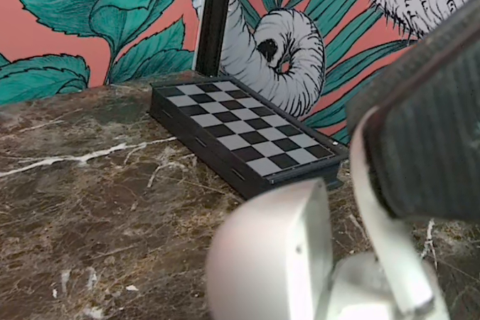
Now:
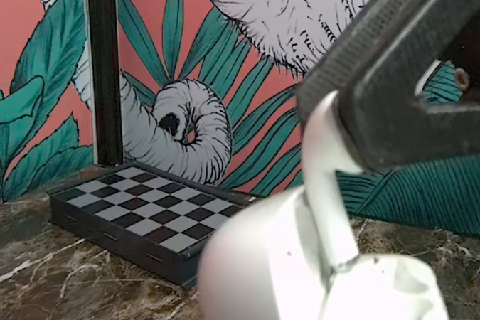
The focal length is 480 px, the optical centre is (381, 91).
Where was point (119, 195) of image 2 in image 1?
[213, 105]
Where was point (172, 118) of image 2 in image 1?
[271, 44]
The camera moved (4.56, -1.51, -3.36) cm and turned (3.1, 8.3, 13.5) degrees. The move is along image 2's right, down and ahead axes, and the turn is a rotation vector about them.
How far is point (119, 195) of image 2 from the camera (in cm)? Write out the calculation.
In image 1: (213, 105)
Lens distortion: small, but non-square pixels can throw off triangulation
Depth ≈ 60.5 cm
